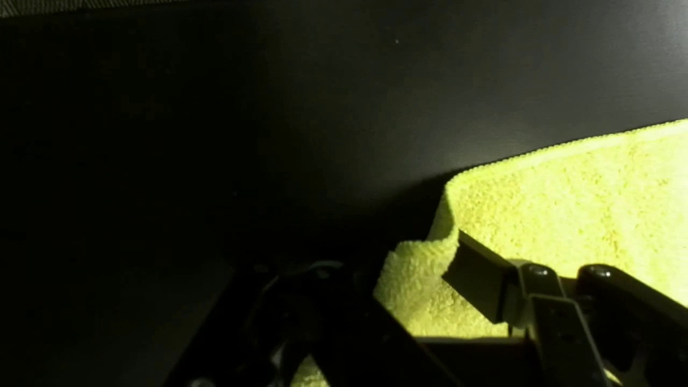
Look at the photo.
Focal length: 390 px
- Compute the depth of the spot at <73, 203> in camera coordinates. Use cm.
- Roughly 12.9 cm.
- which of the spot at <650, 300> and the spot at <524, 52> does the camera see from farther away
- The spot at <524, 52>.
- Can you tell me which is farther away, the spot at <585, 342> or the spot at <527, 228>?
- The spot at <527, 228>.
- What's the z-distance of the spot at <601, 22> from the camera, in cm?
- Roughly 17.1 cm.
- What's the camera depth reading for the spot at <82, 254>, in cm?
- Roughly 13.2 cm.
